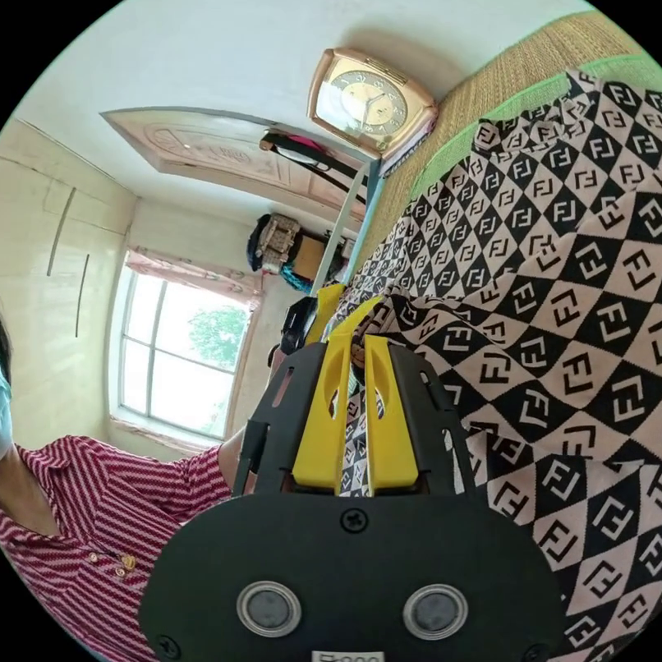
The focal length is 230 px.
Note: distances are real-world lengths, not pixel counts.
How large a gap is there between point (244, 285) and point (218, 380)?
1503mm

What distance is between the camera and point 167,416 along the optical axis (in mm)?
3145

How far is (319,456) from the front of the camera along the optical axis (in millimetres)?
64

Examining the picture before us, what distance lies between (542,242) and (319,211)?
75.14 inches

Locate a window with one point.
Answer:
(176,357)

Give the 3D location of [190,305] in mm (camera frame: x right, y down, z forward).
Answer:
(-2080, -391, 3103)

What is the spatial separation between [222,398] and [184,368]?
75.5cm

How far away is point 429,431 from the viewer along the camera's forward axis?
0.220ft

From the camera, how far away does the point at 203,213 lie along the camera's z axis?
2.872 m

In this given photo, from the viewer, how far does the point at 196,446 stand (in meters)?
2.999

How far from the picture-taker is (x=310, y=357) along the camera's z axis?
10.0 centimetres

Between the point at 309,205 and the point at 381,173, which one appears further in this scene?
the point at 309,205

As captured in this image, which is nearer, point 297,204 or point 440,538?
point 440,538

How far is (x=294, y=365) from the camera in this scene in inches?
3.80

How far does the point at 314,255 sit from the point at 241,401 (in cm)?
233.5

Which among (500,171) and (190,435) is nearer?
(500,171)

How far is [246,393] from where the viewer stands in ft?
10.490

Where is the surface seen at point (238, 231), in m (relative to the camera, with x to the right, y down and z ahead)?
(-1.311, -1.399, 2.977)
